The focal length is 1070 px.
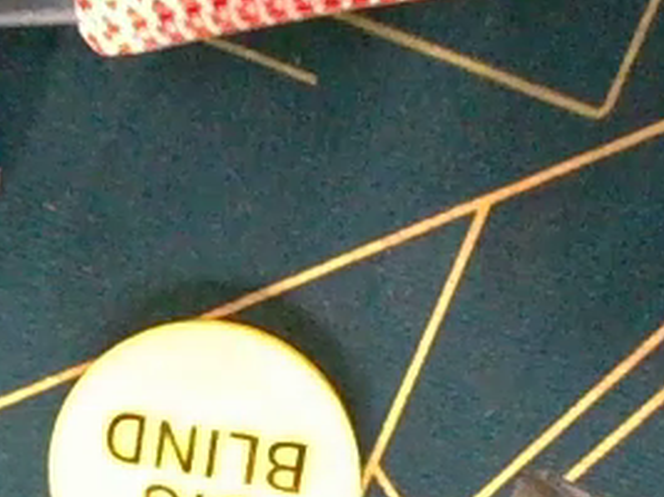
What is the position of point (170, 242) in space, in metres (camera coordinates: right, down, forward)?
(-0.026, -0.001, 0.171)

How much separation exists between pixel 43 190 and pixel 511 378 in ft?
0.262

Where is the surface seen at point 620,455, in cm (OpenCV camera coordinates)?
(4.4, 3.3, 17.0)

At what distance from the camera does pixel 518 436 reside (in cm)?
17.1

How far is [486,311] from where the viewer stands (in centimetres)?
17.0

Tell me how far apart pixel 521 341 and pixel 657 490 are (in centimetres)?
3.2

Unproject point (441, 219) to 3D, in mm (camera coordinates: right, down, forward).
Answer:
(16, -4, 169)

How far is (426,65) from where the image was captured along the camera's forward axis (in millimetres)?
167

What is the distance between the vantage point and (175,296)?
0.171m

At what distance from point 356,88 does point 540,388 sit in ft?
0.178

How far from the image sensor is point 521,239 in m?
0.169

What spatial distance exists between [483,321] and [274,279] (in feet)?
0.109

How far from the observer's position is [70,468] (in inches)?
6.62

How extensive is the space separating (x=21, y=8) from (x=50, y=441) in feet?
0.227

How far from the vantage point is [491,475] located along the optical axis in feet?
0.562

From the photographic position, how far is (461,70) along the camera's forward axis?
0.549ft

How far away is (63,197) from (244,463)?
5.2cm

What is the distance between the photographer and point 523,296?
0.555ft
